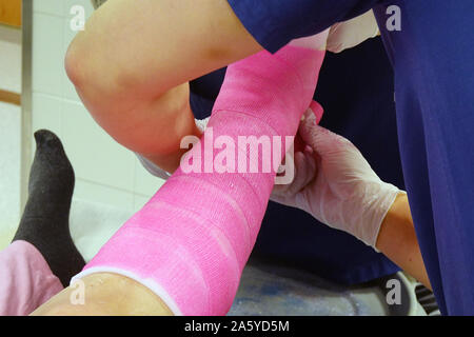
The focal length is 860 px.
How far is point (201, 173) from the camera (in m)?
0.790
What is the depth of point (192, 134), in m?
0.923
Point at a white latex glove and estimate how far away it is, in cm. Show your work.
Location: (337, 184)
Edges: (299, 129), (379, 229)
Apparent size = √((379 − 299)² + (229 − 129)²) = 128 px
Actual size ≈ 15.0 cm
Distance = focal length × actual size ÷ apparent size = 860 × 15.0 ÷ 128 = 100.8 cm
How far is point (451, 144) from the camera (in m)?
0.725
